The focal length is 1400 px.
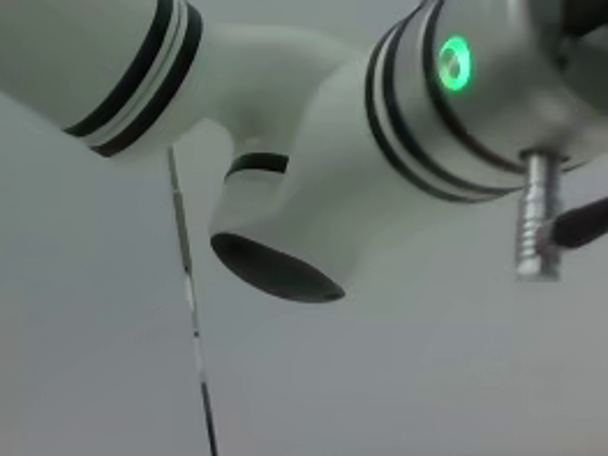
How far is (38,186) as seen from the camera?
2.510 feet

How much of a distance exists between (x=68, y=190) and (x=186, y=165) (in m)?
0.067

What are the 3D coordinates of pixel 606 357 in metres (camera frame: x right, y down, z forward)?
(0.174, 0.074, 0.843)

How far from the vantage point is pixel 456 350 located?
2.697ft

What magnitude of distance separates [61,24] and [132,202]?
1.009 ft

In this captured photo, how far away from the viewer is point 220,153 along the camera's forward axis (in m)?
0.786

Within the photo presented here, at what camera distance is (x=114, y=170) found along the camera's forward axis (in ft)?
2.535

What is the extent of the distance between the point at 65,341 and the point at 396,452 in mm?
199

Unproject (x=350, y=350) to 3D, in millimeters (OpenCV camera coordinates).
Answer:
(26, 69, 808)

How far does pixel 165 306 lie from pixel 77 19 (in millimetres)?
332

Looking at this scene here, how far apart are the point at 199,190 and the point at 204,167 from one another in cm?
1.3

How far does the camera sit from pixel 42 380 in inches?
30.65

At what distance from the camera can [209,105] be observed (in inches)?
20.09

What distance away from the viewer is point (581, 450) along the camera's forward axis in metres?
0.847

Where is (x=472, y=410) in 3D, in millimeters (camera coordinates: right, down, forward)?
(96, 104, 828)

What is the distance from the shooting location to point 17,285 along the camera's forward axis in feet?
2.525

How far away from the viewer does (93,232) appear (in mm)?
774
